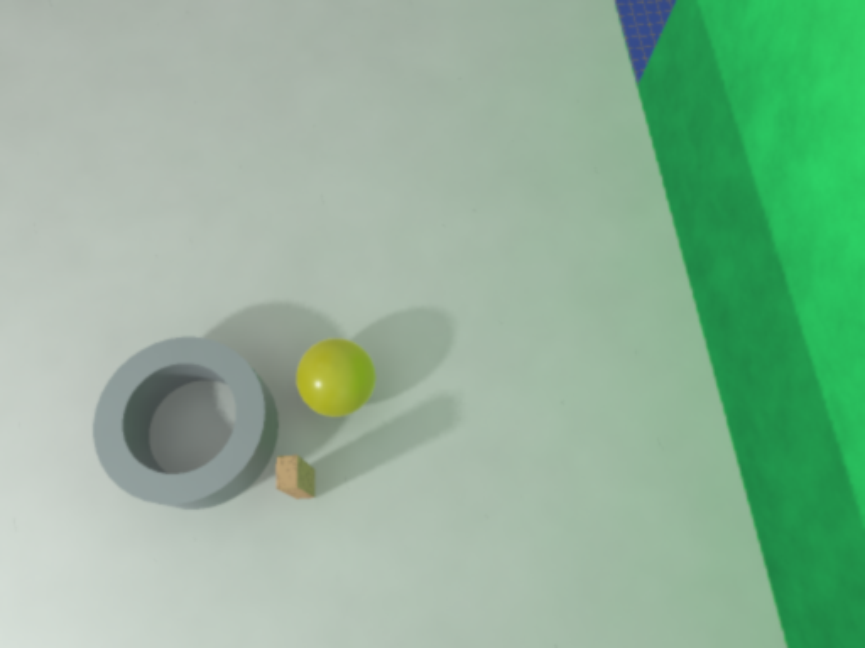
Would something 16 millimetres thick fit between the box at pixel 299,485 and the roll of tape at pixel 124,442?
yes

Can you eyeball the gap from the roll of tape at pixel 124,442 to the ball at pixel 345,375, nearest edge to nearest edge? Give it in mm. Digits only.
22

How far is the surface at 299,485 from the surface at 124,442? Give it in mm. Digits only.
127

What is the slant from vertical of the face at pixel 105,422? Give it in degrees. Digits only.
90

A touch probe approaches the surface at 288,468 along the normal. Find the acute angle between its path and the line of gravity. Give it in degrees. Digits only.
3

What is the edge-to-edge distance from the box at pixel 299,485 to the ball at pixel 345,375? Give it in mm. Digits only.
36

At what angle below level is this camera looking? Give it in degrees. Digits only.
71

